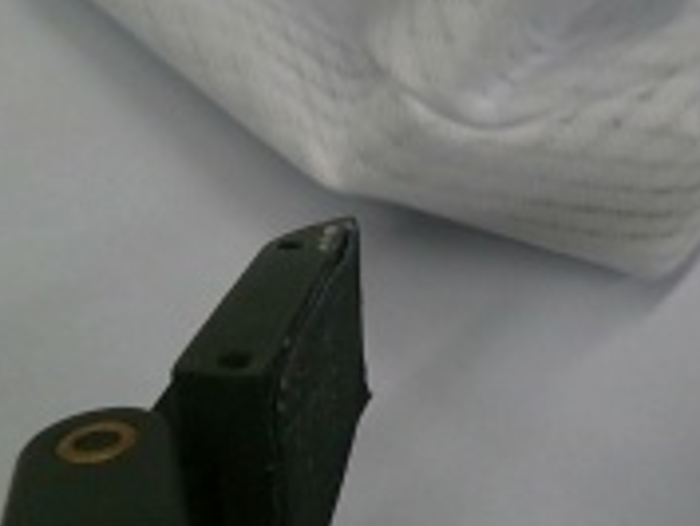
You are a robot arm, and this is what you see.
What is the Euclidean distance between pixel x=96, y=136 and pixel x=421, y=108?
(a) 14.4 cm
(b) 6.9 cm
b

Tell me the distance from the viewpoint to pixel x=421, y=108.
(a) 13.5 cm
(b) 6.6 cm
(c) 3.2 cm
a

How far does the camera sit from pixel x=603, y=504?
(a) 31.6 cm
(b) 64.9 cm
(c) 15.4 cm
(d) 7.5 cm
c

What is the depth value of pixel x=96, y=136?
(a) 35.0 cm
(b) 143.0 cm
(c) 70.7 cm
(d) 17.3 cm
d

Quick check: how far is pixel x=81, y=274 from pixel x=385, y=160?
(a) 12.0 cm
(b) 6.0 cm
b

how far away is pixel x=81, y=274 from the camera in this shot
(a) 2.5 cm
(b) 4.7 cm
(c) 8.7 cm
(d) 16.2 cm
d

